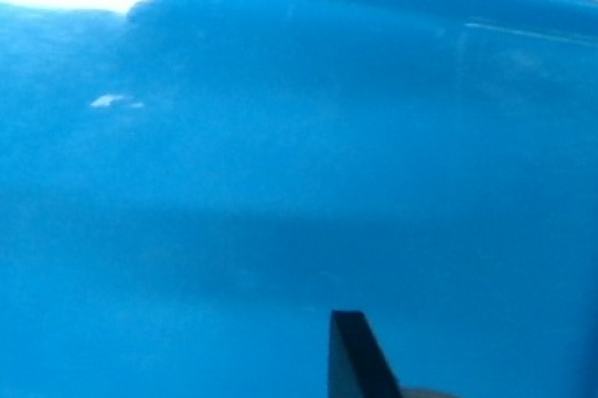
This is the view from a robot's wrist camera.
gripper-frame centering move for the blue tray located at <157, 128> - 7 millimeters to the left; 41 millimeters up
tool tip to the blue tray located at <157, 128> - 111 millimeters
